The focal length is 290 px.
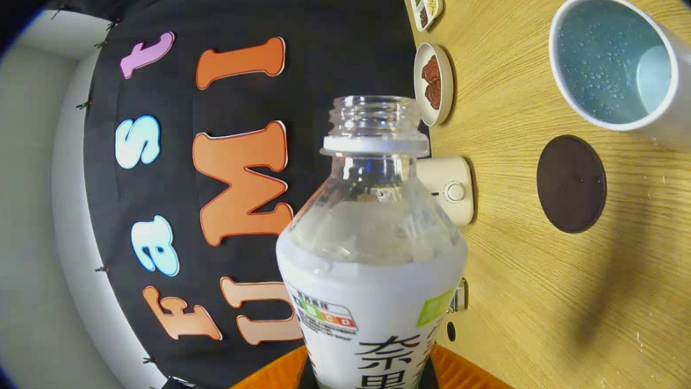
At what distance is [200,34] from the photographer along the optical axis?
715mm

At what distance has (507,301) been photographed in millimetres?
291

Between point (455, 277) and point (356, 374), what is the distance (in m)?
0.054

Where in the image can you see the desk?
(643, 283)

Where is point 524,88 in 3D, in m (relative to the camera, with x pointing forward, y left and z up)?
(0.239, -0.180, 0.133)

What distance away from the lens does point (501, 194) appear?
1.045 ft

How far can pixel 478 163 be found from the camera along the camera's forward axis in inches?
14.94

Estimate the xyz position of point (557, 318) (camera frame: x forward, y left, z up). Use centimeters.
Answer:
(19.4, -20.1, -13.0)

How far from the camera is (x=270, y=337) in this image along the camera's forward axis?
2.549ft

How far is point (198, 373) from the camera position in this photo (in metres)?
0.839

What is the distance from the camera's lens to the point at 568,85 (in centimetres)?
9.4

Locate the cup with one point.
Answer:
[632,72]

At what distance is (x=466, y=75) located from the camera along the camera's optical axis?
0.368 metres

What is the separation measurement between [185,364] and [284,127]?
43.39 inches

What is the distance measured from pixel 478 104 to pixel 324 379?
1.295 feet

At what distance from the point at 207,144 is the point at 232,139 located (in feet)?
0.265

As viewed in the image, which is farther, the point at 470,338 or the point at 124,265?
the point at 124,265

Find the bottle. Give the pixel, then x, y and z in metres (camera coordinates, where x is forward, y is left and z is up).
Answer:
(370, 266), at (0.070, -0.006, -0.021)

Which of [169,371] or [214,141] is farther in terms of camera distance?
[169,371]

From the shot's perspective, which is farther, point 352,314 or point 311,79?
point 311,79
